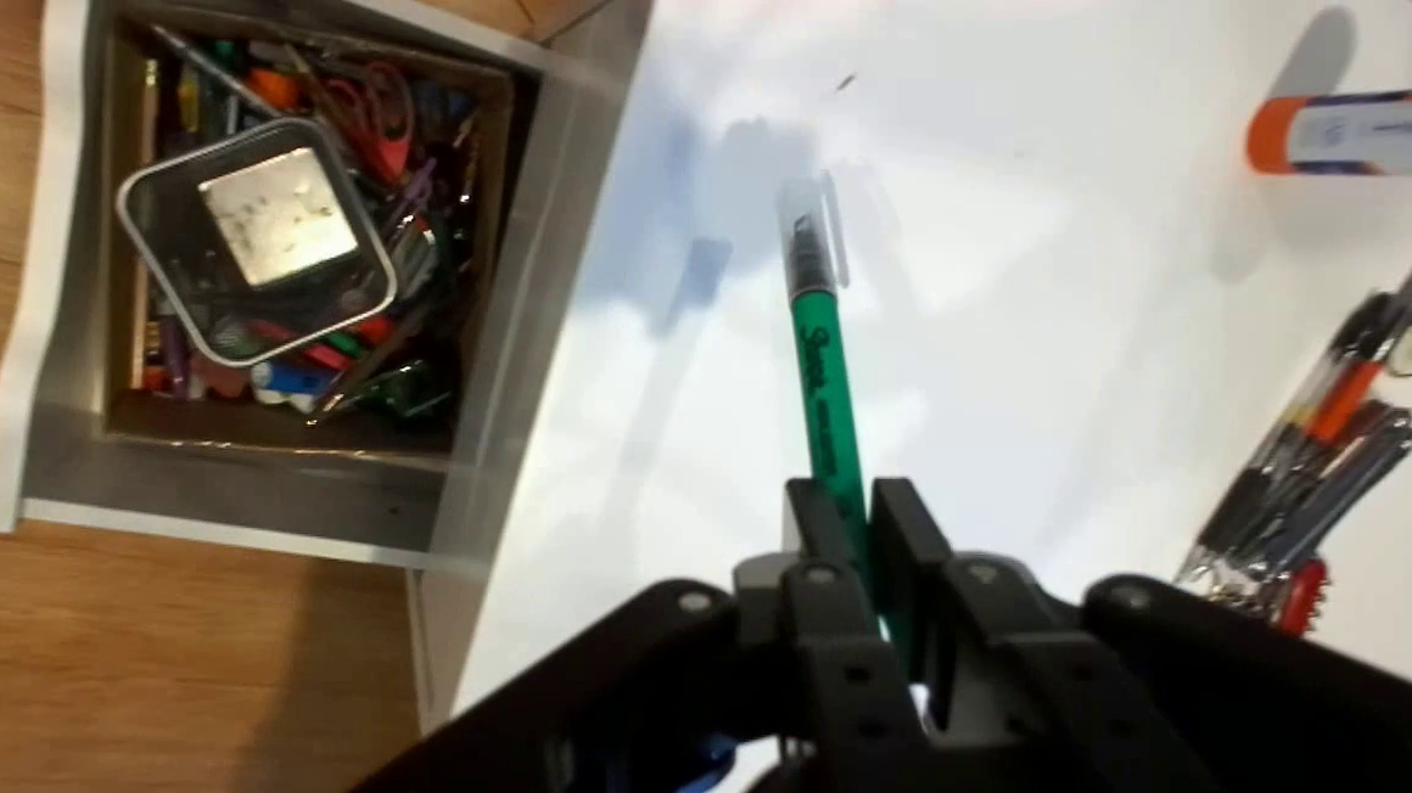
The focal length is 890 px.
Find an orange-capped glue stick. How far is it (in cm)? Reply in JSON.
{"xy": [1377, 131], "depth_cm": 29.3}
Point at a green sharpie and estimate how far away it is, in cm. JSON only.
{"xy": [833, 401], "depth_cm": 17.5}
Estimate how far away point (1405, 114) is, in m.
0.286
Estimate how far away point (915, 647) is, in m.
0.140
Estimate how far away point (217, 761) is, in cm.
103.1
